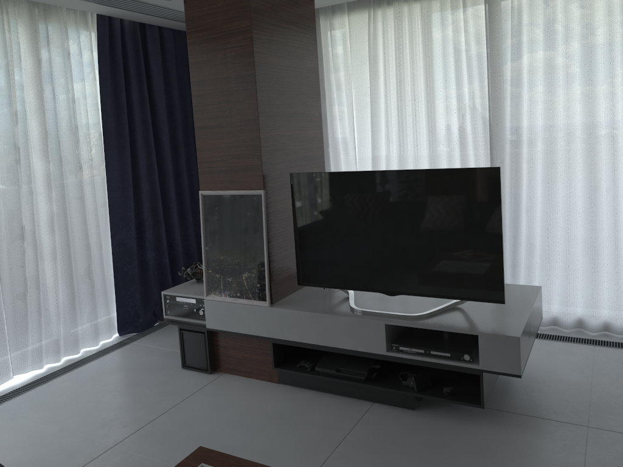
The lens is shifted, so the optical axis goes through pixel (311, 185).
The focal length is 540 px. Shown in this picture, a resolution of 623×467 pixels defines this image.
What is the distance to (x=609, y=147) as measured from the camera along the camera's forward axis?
11.8 feet

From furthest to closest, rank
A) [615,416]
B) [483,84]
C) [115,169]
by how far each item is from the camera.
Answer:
[115,169] → [483,84] → [615,416]

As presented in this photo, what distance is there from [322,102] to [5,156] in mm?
2440

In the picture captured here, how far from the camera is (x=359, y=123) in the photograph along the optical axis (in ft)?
14.7

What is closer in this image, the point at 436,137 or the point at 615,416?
the point at 615,416

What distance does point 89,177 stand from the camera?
4.13 metres

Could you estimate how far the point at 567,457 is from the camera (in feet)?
7.88

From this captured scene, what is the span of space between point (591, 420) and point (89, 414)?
107 inches

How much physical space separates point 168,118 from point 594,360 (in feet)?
12.6

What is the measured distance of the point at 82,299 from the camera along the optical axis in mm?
4077

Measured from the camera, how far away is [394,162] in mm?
4417

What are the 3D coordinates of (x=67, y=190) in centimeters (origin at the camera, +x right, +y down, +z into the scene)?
(-182, 4, 400)

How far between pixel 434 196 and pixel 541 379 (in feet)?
4.31

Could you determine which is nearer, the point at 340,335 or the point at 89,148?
the point at 340,335

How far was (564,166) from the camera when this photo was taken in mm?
3744

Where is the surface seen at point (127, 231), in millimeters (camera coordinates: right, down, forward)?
(-1502, 379, 4386)

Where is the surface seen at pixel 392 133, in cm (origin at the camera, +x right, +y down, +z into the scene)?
(66, -43, 438)

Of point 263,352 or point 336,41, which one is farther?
point 336,41

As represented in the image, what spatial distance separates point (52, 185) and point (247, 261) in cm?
161

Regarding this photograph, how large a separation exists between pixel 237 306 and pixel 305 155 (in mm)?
1078

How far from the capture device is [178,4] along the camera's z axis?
158 inches

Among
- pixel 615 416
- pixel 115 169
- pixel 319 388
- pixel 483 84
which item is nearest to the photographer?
pixel 615 416

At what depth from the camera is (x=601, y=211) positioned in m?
3.67
